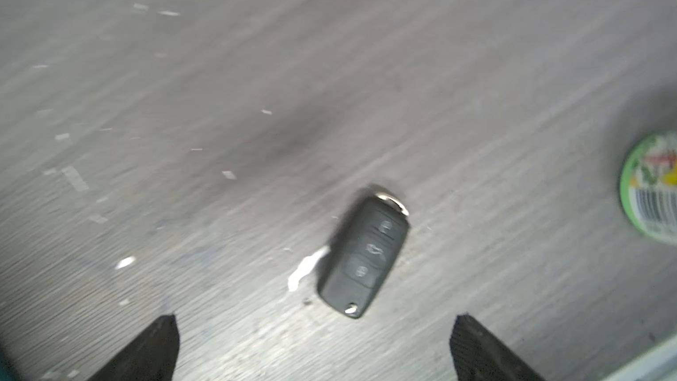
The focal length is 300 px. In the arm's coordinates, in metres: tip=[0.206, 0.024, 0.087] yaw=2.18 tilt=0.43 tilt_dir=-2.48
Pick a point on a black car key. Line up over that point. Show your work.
Black car key: pixel (364, 252)
Going straight down, the gripper lands at: (329, 244)
Offset right in the picture ≈ 0.020 m
Offset up in the picture ≈ -0.001 m
Picture right, in the arm's axes = (cos(yaw), sin(yaw)) = (cos(2.18), sin(2.18)) = (-0.572, 0.820)
Picture up, in the arm's axes = (-sin(yaw), cos(yaw)) = (-0.820, -0.572)
Move = offset right · picture right + offset up · picture up = 0.020 · (-0.572, 0.820) + (-0.001) · (-0.820, -0.572) = (-0.011, 0.017) m
Goal = tip + move = (0.206, 0.024) + (-0.011, 0.017) = (0.195, 0.041) m
Distance to move = √((-0.011)² + 0.017²) = 0.02025 m
Lined up already (within 0.02 m)? 0.02025 ≥ 0.02, so no
